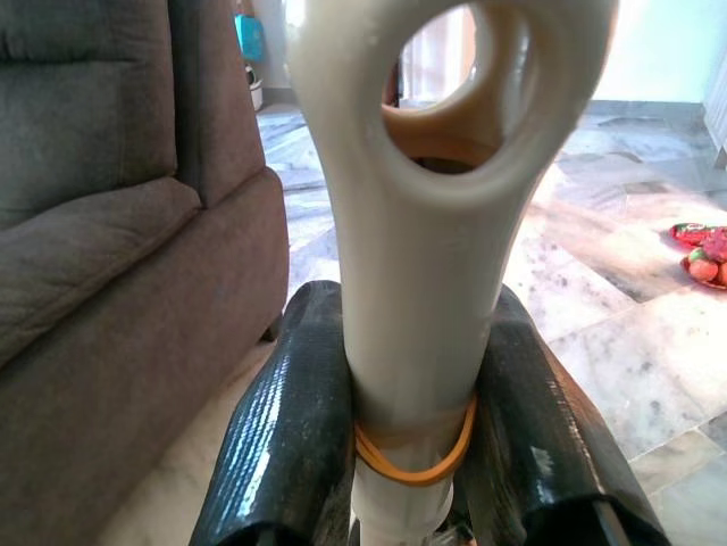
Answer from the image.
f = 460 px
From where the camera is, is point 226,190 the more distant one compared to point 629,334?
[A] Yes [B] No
B
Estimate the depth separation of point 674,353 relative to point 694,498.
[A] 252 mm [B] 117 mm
A
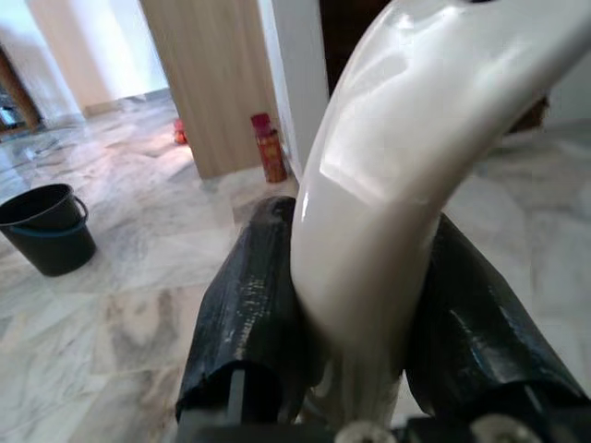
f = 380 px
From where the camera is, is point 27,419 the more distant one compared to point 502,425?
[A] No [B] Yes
B
